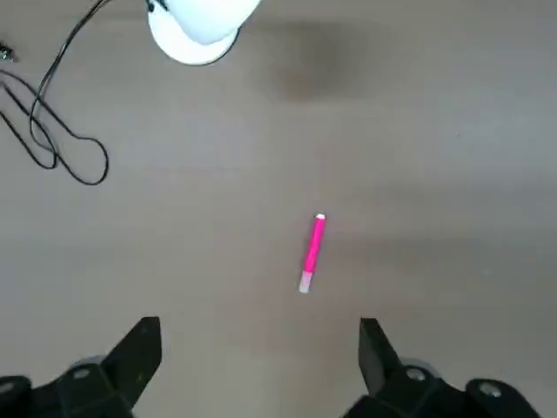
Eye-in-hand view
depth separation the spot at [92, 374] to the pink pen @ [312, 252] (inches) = 17.7
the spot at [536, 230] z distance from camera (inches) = 20.9
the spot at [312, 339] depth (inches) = 22.7
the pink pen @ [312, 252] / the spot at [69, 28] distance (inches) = 20.7
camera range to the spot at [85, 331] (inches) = 23.7
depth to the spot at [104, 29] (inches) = 20.7
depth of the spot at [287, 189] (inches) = 21.4
